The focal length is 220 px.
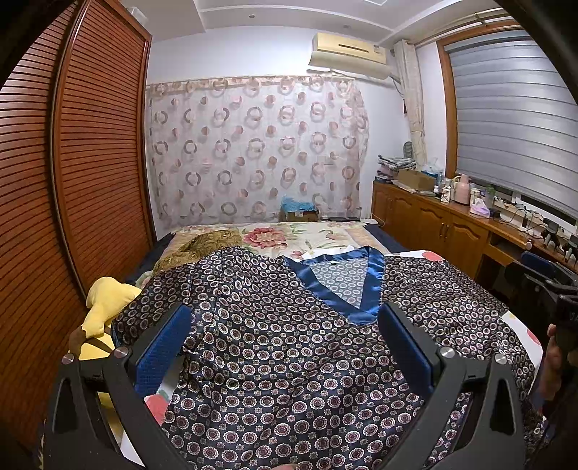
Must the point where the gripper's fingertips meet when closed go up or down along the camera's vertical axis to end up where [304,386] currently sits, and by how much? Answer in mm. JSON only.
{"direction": "down", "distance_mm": 124}

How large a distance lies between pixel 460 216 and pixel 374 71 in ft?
5.492

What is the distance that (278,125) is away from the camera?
6.258 feet

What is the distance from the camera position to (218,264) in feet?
1.195

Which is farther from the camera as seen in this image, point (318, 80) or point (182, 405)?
point (318, 80)

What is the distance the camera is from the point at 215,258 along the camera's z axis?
380 millimetres

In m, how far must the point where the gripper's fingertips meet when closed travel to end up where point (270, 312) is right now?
0.211

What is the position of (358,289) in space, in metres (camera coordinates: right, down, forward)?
(0.144, 0.089, 0.402)

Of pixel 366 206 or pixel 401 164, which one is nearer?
pixel 401 164

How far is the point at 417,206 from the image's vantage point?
1.587 m

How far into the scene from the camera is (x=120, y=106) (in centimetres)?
71.9

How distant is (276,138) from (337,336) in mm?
2008

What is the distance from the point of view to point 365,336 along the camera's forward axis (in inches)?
11.12

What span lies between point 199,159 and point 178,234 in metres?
0.951

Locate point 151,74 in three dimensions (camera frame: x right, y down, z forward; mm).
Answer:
(-1328, -1701, 1472)

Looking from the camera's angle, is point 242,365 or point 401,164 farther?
point 401,164

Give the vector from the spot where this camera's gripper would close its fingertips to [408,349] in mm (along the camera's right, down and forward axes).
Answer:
(51, 8, -59)

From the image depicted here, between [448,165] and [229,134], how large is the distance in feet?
6.726

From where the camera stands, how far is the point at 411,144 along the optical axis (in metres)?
1.910

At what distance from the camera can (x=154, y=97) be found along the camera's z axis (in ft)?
5.166

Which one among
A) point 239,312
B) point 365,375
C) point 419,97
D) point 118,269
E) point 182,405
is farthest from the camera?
point 419,97

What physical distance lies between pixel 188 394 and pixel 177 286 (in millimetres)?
169

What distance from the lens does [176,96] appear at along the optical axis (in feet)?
5.325

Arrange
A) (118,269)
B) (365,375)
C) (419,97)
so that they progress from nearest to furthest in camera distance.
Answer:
(365,375) < (118,269) < (419,97)

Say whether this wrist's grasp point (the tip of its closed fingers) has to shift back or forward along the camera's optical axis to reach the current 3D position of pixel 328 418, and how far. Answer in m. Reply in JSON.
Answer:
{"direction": "forward", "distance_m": 0.038}

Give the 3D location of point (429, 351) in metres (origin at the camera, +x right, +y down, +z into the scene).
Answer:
(0.054, 0.040, 0.062)

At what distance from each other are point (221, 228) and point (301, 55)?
6.065 feet
